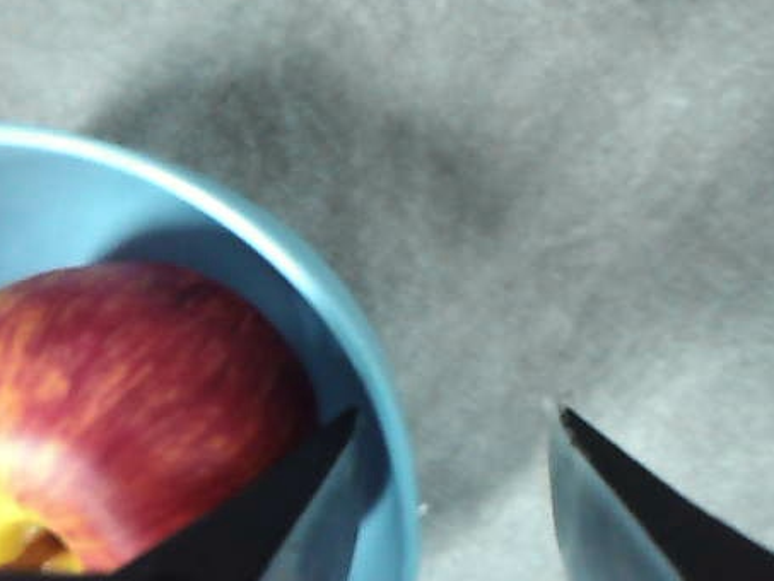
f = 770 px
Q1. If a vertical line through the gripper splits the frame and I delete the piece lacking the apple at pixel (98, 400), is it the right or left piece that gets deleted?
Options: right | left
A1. right

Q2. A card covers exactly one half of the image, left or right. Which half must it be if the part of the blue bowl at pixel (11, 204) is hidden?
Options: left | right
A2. left

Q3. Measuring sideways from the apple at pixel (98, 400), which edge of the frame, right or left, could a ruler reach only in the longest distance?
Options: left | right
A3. right

